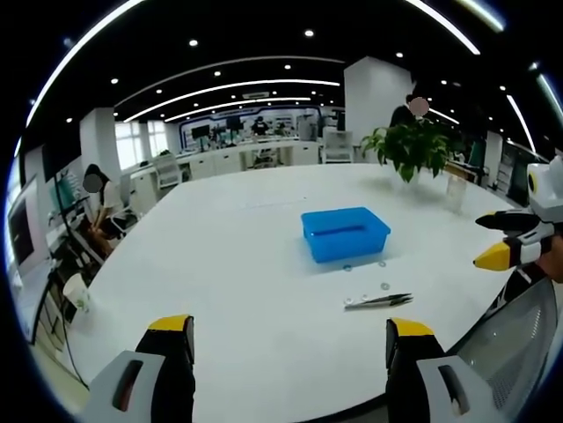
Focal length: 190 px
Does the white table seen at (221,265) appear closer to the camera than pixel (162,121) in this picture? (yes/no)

yes

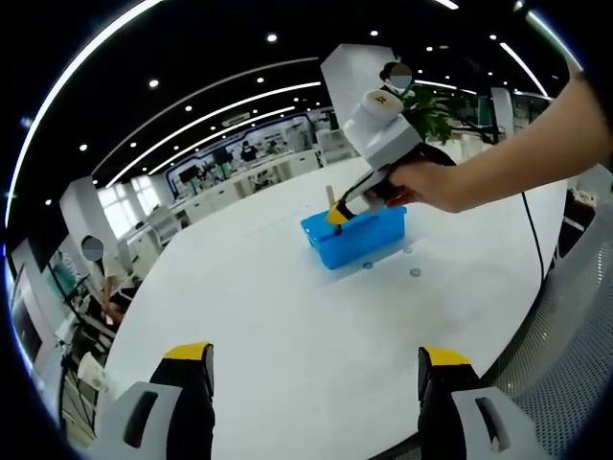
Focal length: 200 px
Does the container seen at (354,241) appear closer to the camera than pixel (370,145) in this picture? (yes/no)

no

